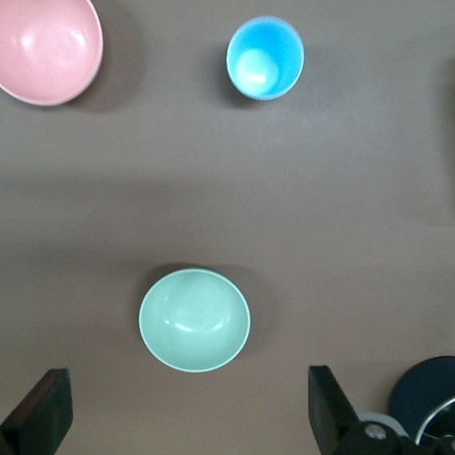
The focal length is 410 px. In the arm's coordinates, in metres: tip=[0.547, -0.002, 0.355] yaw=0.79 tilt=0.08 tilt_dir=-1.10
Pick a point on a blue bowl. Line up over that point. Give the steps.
Blue bowl: pixel (264, 53)
Spot straight below the gripper: (213, 217)
Gap right in the image ≈ 0.062 m
Gap up in the image ≈ 0.193 m
Image right, in the arm's axes = (cos(yaw), sin(yaw)) = (cos(0.79), sin(0.79)) = (0.704, 0.710)
Image up, in the arm's axes = (-sin(yaw), cos(yaw)) = (-0.710, 0.704)
Move = gap right × image right + gap up × image up = 0.062 × (0.704, 0.710) + 0.193 × (-0.710, 0.704) = (-0.093, 0.180) m
Goal = tip + move = (0.547, -0.002) + (-0.093, 0.180) = (0.454, 0.178) m
Length of the move = √((-0.093)² + 0.180²) = 0.203 m
Lined up before the move (within 0.02 m)? 0.203 ≥ 0.02, so no
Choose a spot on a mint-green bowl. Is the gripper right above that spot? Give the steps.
Mint-green bowl: pixel (195, 312)
Spot straight below the gripper: (213, 217)
Gap right in the image ≈ -0.025 m
Gap up in the image ≈ -0.126 m
Image right, in the arm's axes = (cos(yaw), sin(yaw)) = (cos(0.79), sin(0.79)) = (0.704, 0.710)
Image up, in the arm's axes = (-sin(yaw), cos(yaw)) = (-0.710, 0.704)
Move = gap right × image right + gap up × image up = -0.025 × (0.704, 0.710) + (-0.126) × (-0.710, 0.704) = (0.072, -0.106) m
Goal = tip + move = (0.547, -0.002) + (0.072, -0.106) = (0.619, -0.108) m
Length of the move = √(0.072² + (-0.106)²) = 0.128 m
Lined up (within 0.02 m)? 0.128 ≥ 0.02, so no
